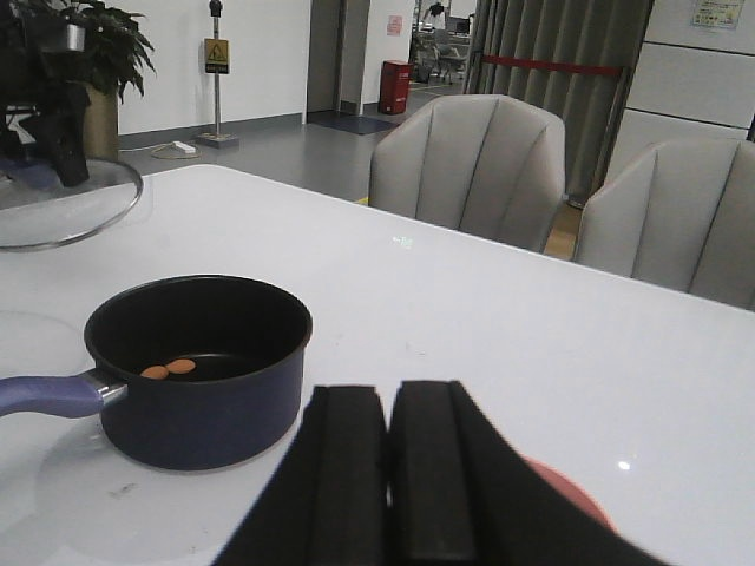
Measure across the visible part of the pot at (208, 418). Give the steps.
Actual span: about 15.7 cm
Opposite edges: (138, 460), (168, 278)
Span in pixels = sqrt((168 - 138)^2 + (460 - 278)^2) = 184 px
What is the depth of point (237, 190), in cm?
105.5
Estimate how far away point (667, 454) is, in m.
0.514
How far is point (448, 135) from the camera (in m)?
1.453
